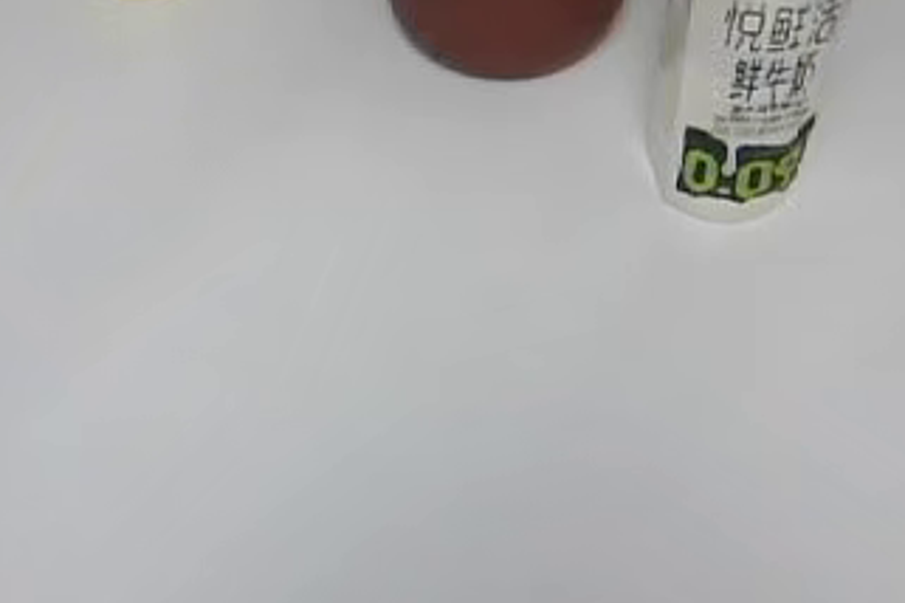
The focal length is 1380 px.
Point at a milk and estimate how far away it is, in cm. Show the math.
Position in the image: (751, 54)
Endpoints: (664, 16), (834, 42)
Apparent size = sqrt((834 - 664)**2 + (42 - 16)**2) = 172 px
Actual size ~ 5.3 cm
Distance = focal length * actual size / apparent size = 1380 * 5.3 / 172 = 42.5 cm
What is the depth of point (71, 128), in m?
0.488
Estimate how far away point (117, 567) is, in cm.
39.0
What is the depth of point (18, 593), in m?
0.386
